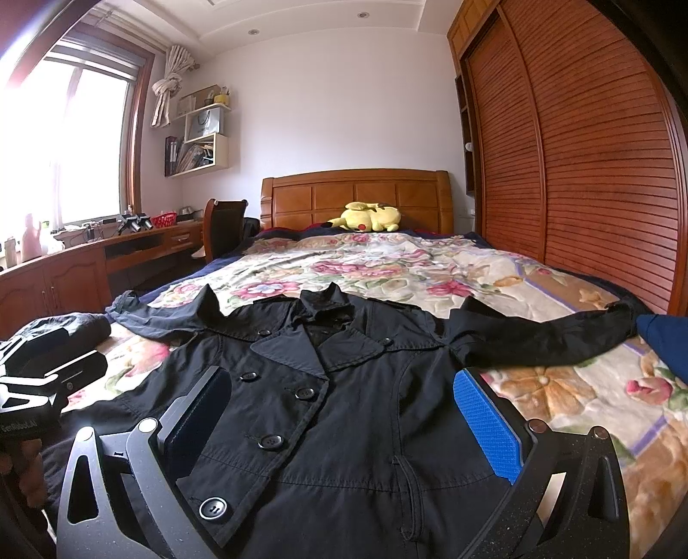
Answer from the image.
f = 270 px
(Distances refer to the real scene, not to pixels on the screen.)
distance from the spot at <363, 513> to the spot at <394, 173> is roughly 77.2 in
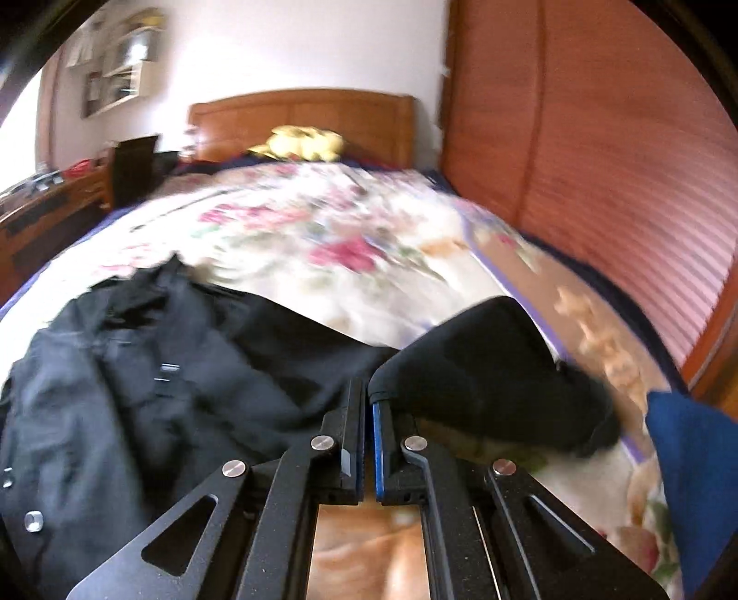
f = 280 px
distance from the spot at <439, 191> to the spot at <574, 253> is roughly 24.9 in
